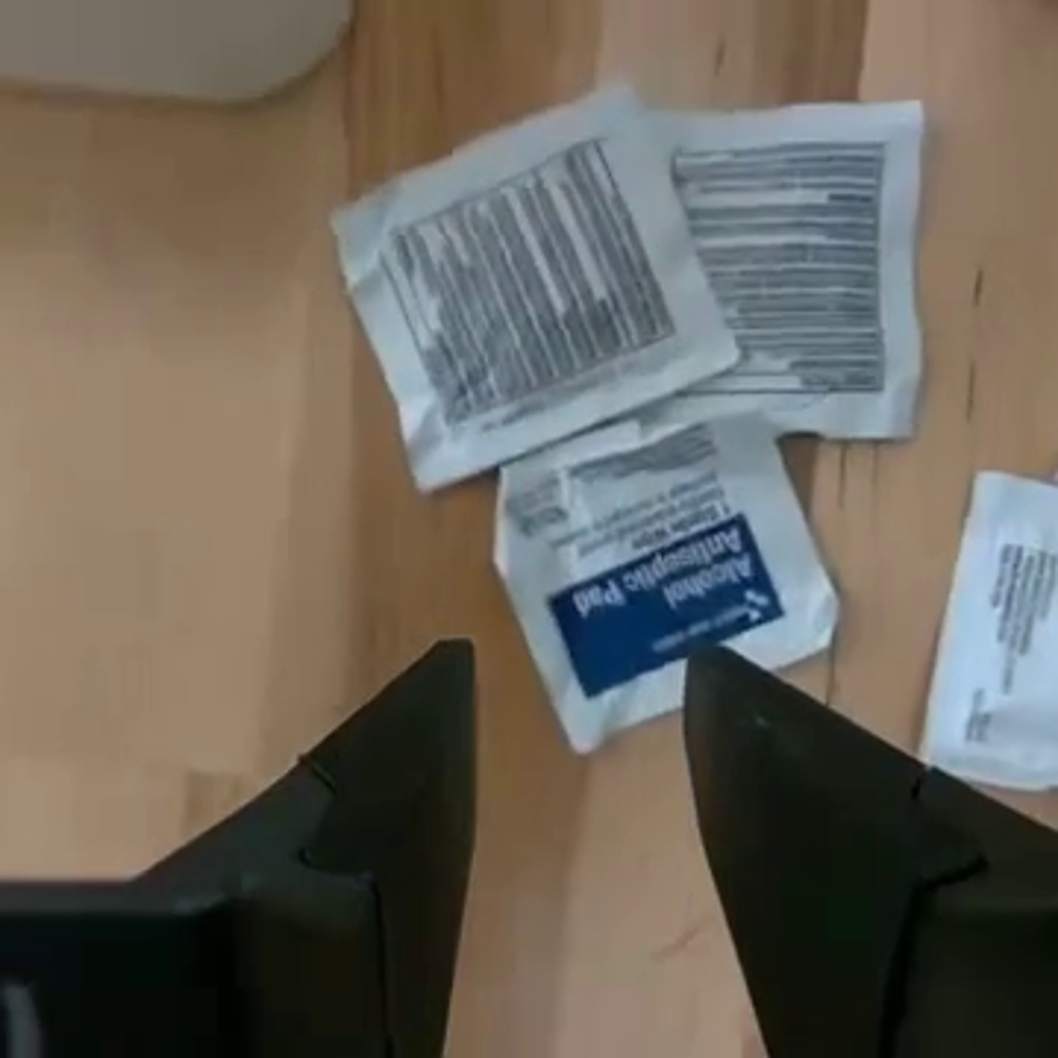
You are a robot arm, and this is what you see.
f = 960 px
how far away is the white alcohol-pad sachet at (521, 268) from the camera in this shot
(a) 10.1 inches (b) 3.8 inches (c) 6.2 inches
c

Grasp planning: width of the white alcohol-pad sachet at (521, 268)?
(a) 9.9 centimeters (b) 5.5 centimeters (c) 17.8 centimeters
b

